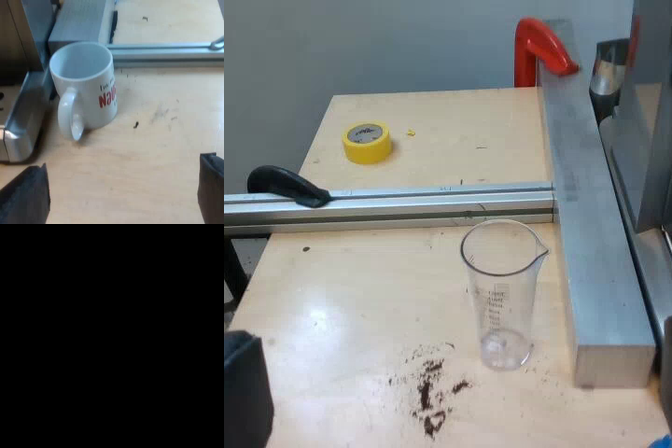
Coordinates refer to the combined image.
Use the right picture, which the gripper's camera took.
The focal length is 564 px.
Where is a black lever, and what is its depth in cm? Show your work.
Position in the image: (286, 184)
Opposite edges: (248, 175), (330, 196)
Apparent size = √((330 − 248)² + (196 − 175)²) = 85 px
Physical size ≈ 8.9 cm
Distance from the camera = focal length × physical size ÷ apparent size = 564 × 8.9 ÷ 85 = 59.1 cm
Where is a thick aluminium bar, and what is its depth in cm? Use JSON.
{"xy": [590, 233], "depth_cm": 45.5}
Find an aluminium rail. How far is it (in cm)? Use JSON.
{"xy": [351, 206], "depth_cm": 54.5}
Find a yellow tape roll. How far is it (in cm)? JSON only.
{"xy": [367, 142], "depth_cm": 63.8}
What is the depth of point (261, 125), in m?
1.060
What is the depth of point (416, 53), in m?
0.932
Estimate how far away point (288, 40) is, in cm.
94.3
